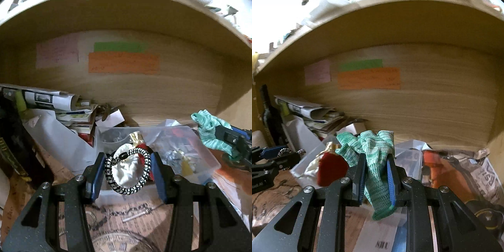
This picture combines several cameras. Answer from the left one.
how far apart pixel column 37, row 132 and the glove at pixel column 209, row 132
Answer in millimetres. 292 millimetres
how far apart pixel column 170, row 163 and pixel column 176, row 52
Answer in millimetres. 321 millimetres
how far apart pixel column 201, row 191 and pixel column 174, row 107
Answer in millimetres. 373 millimetres
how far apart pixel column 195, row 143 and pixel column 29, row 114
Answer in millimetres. 401 millimetres
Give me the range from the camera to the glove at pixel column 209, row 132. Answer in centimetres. 13.9 centimetres
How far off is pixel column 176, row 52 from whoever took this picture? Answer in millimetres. 293 millimetres
